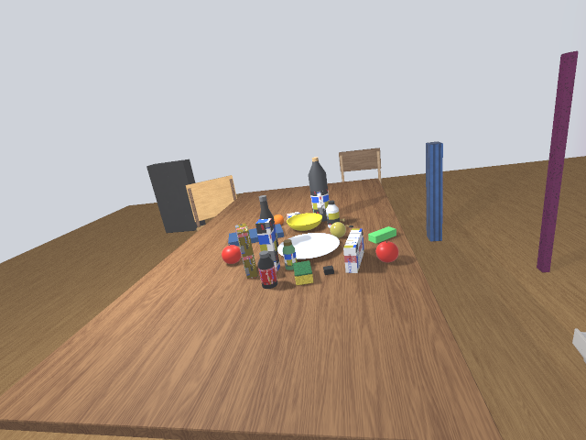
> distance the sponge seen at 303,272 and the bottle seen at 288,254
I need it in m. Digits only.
0.12
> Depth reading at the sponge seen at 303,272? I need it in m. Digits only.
0.99
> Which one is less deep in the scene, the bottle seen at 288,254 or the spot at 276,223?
bottle seen at 288,254
